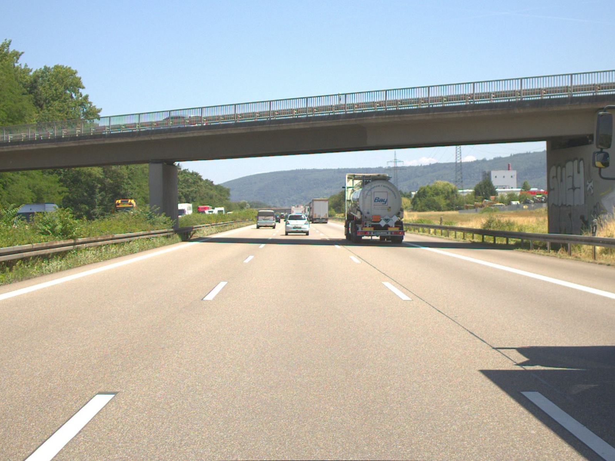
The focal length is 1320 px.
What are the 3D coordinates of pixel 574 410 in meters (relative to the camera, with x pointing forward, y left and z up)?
(10.26, -2.08, -1.40)

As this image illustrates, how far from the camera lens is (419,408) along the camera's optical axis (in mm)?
10252

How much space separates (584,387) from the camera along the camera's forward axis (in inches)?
458

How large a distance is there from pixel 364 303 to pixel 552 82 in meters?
37.1

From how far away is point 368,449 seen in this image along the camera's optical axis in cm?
849

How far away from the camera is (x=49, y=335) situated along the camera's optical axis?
1618cm

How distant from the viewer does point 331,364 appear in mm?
13253

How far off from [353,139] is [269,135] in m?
5.79

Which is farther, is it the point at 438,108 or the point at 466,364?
the point at 438,108

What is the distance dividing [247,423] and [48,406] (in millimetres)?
1858

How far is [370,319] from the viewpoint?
18929 millimetres

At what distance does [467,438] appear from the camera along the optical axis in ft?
29.4

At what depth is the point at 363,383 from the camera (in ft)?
38.8

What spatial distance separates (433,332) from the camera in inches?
662

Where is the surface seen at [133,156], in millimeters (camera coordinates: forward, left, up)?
(77974, 10322, 4342)

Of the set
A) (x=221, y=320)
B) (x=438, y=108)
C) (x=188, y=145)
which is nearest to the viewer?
(x=221, y=320)

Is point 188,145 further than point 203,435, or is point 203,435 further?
point 188,145

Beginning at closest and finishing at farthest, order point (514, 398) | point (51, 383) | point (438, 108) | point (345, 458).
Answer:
point (345, 458) < point (514, 398) < point (51, 383) < point (438, 108)

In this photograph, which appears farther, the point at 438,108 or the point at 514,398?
the point at 438,108

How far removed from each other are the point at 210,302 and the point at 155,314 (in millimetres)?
3104

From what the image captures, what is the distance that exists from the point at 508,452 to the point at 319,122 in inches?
2276

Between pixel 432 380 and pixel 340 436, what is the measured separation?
3.10 metres

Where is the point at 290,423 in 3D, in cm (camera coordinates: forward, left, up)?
(960, 12, -140)
